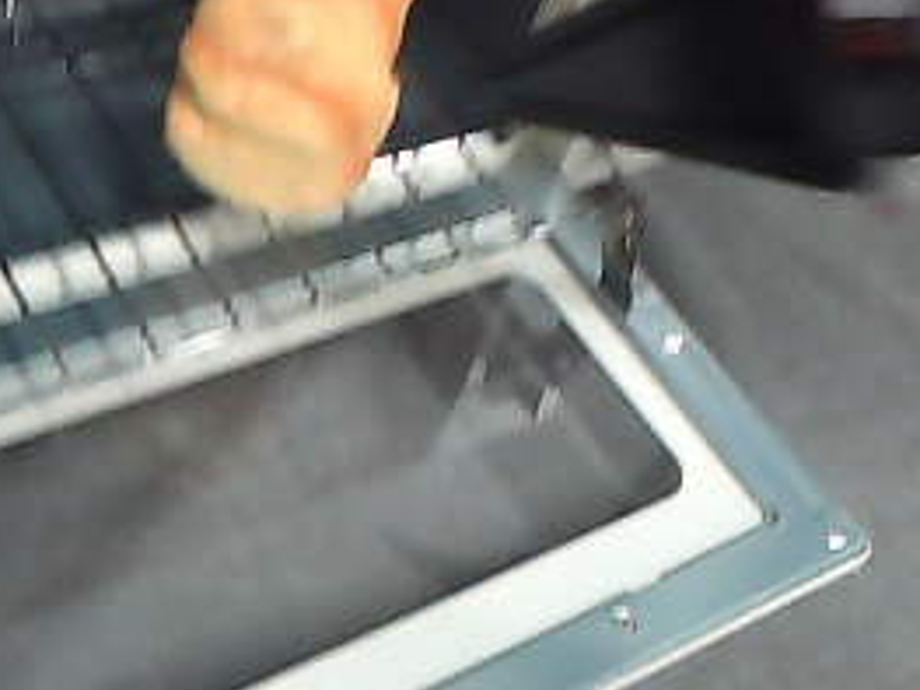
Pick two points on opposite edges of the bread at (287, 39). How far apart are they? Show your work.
Physical span ≈ 5.4 cm
Endpoints: (193, 12), (397, 72)
Apparent span = √((397 - 193)² + (72 - 12)²) = 213 px
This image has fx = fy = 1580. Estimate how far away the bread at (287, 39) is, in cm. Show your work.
Distance = focal length · physical span / apparent span = 1580 · 5.4 / 213 = 40.1 cm
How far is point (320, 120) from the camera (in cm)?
40.0
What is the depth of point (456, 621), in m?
0.400
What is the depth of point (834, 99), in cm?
32.4
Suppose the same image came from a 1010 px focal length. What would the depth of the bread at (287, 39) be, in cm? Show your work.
Distance = focal length · physical span / apparent span = 1010 · 5.4 / 213 = 25.6 cm
